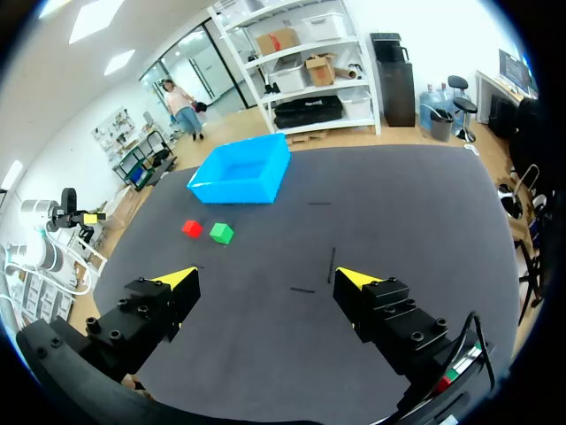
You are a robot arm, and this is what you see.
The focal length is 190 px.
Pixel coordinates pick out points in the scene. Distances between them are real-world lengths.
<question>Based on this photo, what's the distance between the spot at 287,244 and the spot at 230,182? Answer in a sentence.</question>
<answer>They're about 6.7 in apart.</answer>
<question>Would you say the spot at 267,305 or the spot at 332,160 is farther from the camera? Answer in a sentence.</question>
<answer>The spot at 332,160 is further.</answer>
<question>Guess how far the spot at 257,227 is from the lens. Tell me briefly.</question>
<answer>Roughly 14.4 in.</answer>
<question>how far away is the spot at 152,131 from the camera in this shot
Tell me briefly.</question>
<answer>Looks like 131.7 in.</answer>
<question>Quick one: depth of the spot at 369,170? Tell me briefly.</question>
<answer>13.7 in.</answer>
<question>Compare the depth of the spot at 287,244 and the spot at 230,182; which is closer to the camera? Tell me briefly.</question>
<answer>The spot at 287,244, I think.</answer>
